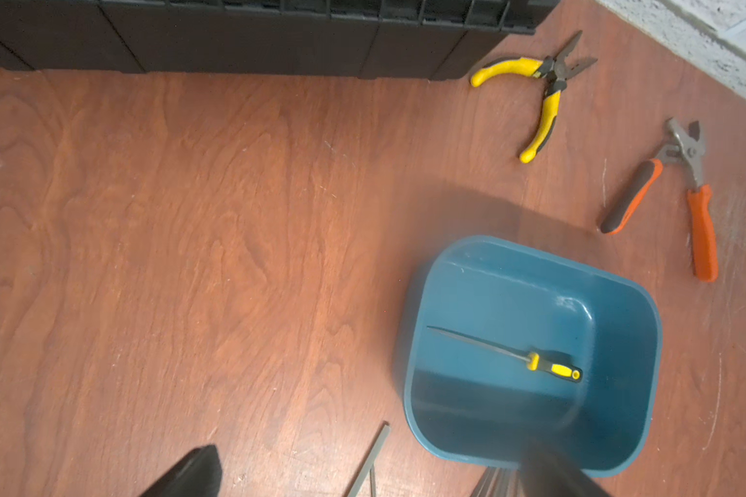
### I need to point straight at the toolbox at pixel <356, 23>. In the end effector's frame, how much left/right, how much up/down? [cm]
1.1 cm left, then 12.6 cm up

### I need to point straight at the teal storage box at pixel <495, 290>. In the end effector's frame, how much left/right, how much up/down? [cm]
12.4 cm right, then 7.9 cm down

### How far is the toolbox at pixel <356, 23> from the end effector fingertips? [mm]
234 mm

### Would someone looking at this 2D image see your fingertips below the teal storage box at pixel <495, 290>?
yes

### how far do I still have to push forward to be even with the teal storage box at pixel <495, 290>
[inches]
8.8 in

